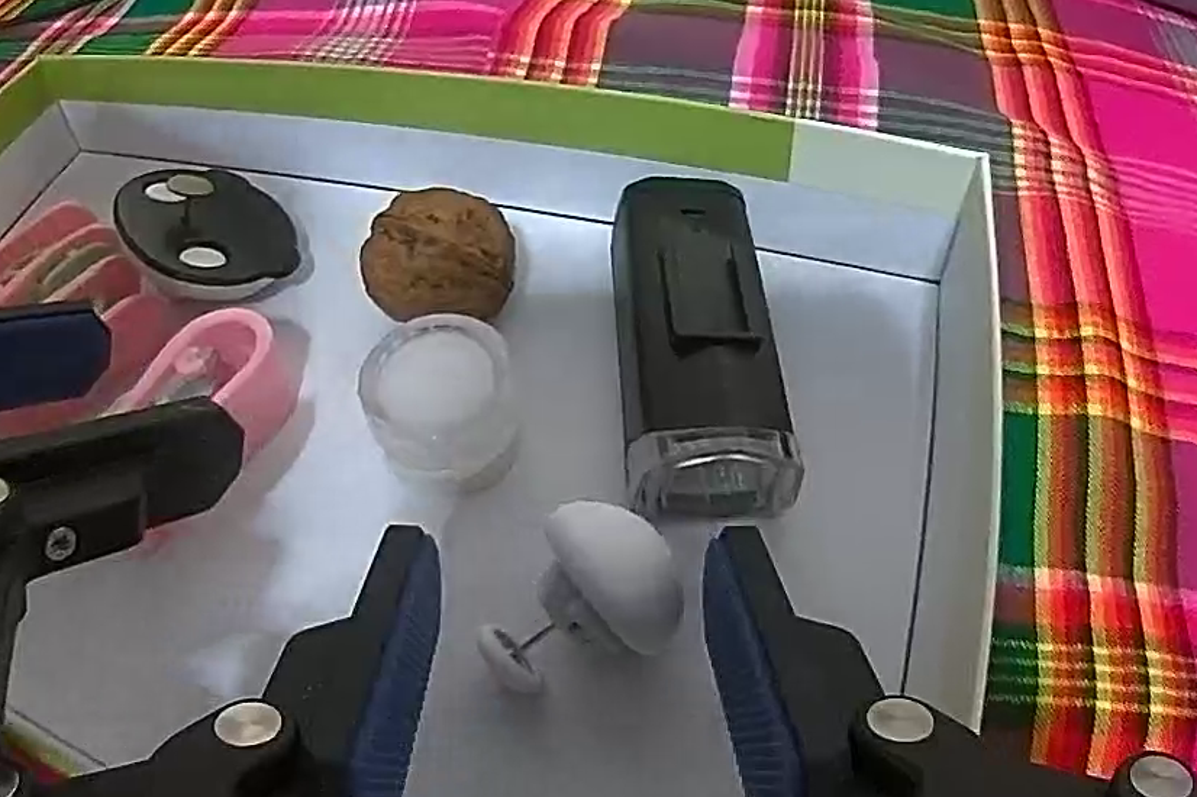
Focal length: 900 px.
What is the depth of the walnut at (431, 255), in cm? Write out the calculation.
True size ≈ 3.0 cm
Endpoints: (360, 255), (515, 255)
Size in the image = 515 − 360 = 155 px
Distance = focal length × true size ÷ size in the image = 900 × 3.0 ÷ 155 = 17.4 cm
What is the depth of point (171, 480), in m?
0.123
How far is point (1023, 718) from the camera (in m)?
0.116
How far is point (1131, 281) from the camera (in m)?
0.173
